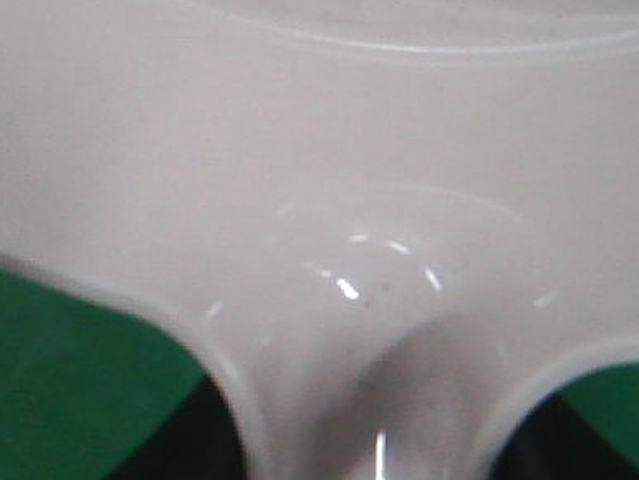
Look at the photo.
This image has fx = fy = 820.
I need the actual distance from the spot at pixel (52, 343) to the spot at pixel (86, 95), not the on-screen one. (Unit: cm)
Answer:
10.5 cm
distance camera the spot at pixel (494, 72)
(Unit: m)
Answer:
0.114 m
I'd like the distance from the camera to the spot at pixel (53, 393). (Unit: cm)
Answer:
21.1 cm
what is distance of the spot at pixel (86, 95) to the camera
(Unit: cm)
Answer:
11.2 cm
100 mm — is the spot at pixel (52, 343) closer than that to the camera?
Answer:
no
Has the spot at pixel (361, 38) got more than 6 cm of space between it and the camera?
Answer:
yes
